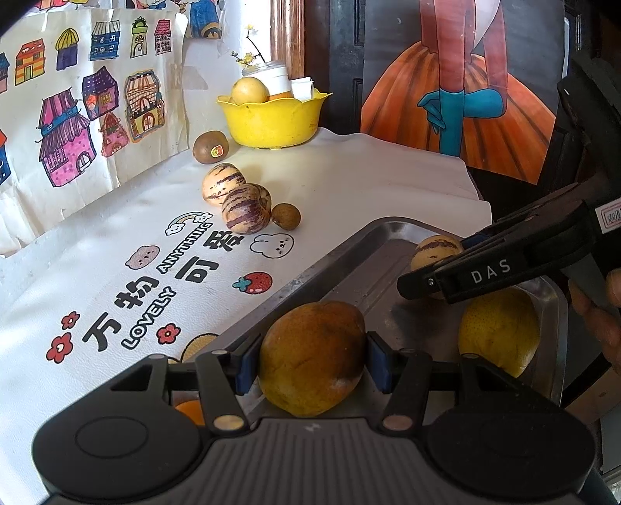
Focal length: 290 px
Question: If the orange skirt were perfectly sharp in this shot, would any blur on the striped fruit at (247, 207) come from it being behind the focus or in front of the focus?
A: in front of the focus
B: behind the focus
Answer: A

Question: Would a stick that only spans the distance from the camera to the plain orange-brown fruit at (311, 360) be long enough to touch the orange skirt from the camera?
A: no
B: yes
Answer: A

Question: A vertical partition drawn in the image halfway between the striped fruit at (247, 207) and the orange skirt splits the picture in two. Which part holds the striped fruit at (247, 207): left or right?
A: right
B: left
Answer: B

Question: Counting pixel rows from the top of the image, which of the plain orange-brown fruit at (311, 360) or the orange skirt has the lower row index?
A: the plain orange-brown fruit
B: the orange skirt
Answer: B

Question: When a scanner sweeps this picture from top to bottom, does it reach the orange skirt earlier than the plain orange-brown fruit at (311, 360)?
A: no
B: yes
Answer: B

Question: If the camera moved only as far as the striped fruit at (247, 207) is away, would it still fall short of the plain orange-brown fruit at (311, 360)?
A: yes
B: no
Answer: B

